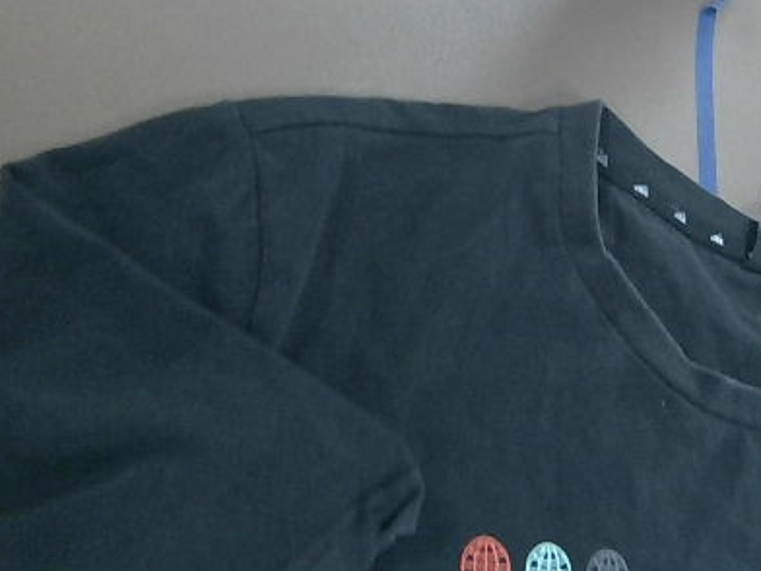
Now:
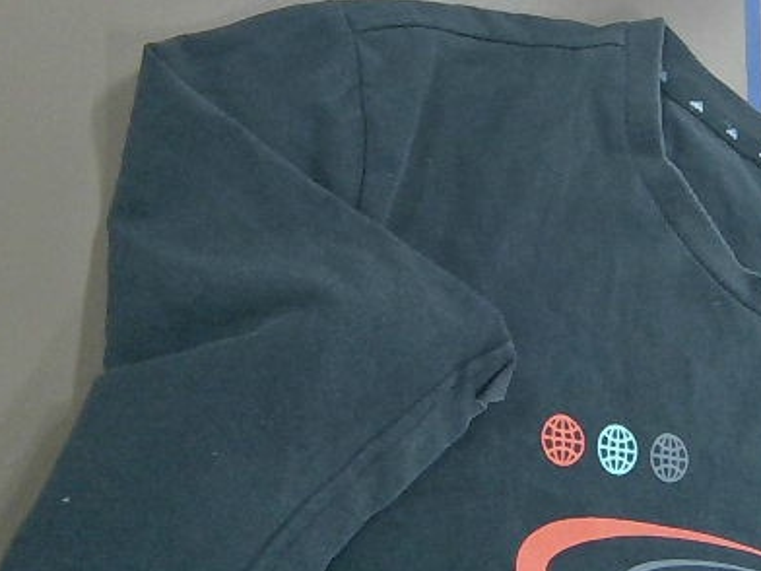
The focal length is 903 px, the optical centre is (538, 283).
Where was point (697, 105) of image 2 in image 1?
[642, 190]
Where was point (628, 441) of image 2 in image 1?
[560, 563]
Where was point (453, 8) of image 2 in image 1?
[365, 101]
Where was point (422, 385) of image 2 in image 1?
[313, 525]
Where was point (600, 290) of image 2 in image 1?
[529, 398]
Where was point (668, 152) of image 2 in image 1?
[608, 242]
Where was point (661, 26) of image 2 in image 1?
[598, 108]
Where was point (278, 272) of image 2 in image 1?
[150, 408]
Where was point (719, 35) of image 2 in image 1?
[668, 113]
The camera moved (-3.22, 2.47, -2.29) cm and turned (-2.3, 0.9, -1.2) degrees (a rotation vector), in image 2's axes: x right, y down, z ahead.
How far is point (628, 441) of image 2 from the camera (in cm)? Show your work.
Match in image 1: (560, 563)
Lens distortion: small
Without the rotation = (560, 563) rotated by (2.3, -0.9, 1.2) degrees = (540, 524)
Shift in x = 540 − 628 = -88 px
Pixels from centre = 540 − 538 = 2 px
Depth = (focal length × move right − pixels from centre × move ahead) ÷ shift = (903 × (-3.22) − 2 × (-2.29)) ÷ (-88) = (-2907.66 − (-4.58)) ÷ (-88) = -2903.08 ÷ (-88) = 33.0 cm
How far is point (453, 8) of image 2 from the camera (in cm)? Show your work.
Match in image 1: (365, 101)
Lens distortion: small
Without the rotation = (365, 101) rotated by (2.3, -0.9, 1.2) degrees = (353, 59)
Shift in x = 353 − 453 = -100 px
Pixels from centre = 353 − 538 = -185 px
Depth = (focal length × move right − pixels from centre × move ahead) ÷ shift = (903 × (-3.22) − (-185) × (-2.29)) ÷ (-100) = (-2907.66 − 423.65) ÷ (-100) = -3331.31 ÷ (-100) = 33.3 cm
